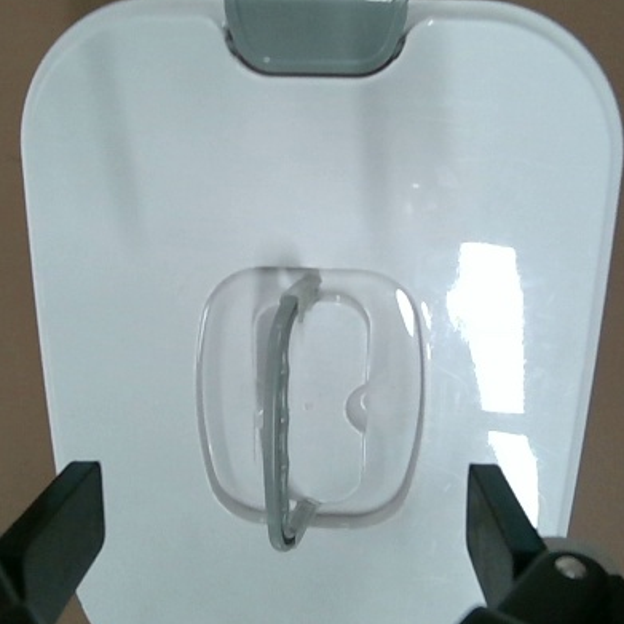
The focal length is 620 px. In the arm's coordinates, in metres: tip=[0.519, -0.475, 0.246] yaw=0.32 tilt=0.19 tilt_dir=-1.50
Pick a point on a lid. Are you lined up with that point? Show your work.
Lid: at (321, 284)
Where the gripper would land: (309, 351)
Offset right in the image ≈ 0.005 m
Offset up in the image ≈ 0.029 m
Image right, in the arm's axes = (cos(yaw), sin(yaw)) = (cos(0.32), sin(0.32)) = (0.949, 0.315)
Image up, in the arm's axes = (-sin(yaw), cos(yaw)) = (-0.315, 0.949)
Move = offset right · image right + offset up · image up = 0.005 · (0.949, 0.315) + 0.029 · (-0.315, 0.949) = (-0.004, 0.029) m
New position = tip + move = (0.519, -0.475) + (-0.004, 0.029) = (0.515, -0.446) m
Length of the move = √((-0.004)² + 0.029²) = 0.029 m
Lined up (within 0.02 m)? 0.029 ≥ 0.02, so no
